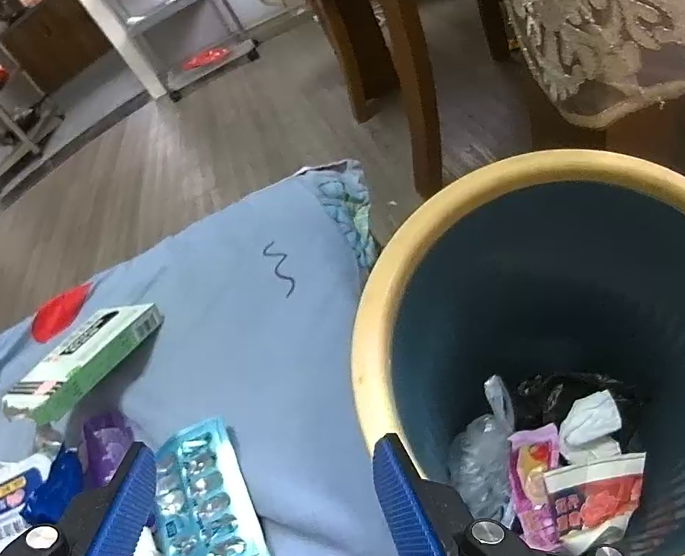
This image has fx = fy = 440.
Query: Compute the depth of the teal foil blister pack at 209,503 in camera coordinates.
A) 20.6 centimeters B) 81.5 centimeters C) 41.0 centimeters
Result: A
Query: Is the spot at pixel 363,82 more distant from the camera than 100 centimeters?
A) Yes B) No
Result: B
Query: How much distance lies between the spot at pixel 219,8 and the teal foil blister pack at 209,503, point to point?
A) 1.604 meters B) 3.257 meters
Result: A
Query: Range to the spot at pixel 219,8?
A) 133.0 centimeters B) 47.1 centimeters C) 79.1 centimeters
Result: A
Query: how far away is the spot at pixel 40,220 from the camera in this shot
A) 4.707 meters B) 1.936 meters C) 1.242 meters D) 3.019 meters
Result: C
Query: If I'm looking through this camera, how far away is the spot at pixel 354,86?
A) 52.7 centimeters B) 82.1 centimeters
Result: B
